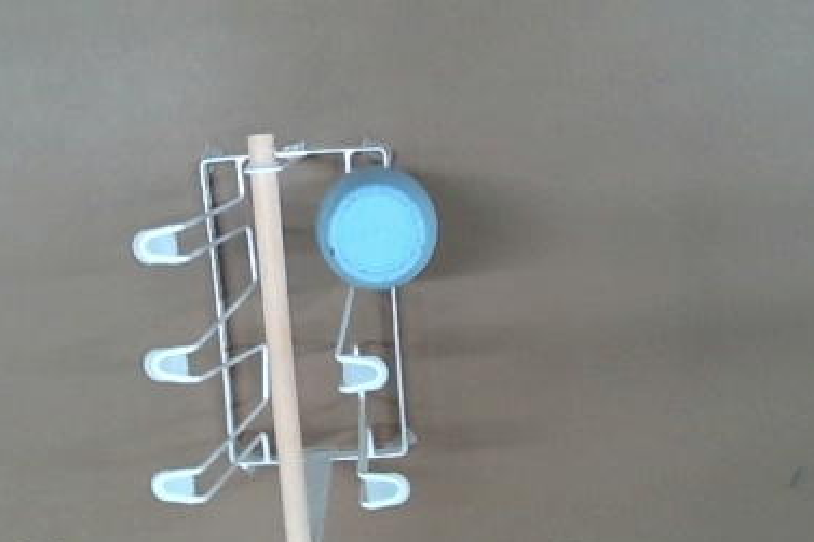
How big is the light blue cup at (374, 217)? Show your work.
Actual span ≈ 6.5 cm
Edges: (365, 170), (389, 288)
Span in the image = √((389 - 365)² + (288 - 170)²) = 120 px
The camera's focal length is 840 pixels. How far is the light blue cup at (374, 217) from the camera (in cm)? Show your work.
Depth = focal length × actual span / span in the image = 840 × 6.5 / 120 = 45.5 cm
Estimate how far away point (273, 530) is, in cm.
64.8
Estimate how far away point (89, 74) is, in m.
0.586
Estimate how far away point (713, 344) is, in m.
0.614
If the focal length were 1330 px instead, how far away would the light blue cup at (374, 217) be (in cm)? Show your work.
Depth = focal length × actual span / span in the image = 1330 × 6.5 / 120 = 72.0 cm
